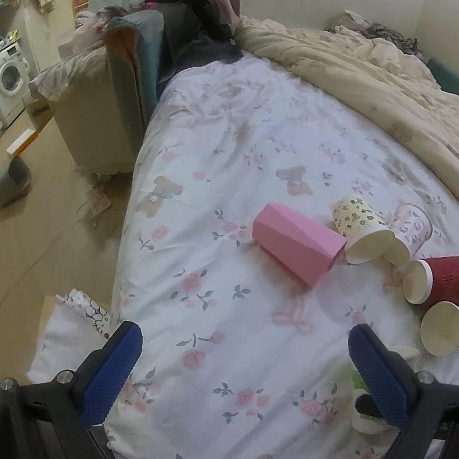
Hey, can you tell me if the pink box seen at 307,248 is narrower than 1 inch? Write 1 for yes and 0 for no.
0
In this wrist photo, which way must the pink box seen at 307,248 be shifted sideways to sit at the horizontal centre?
left
which direction does the cup have to move sideways to be centered in the pic?
left
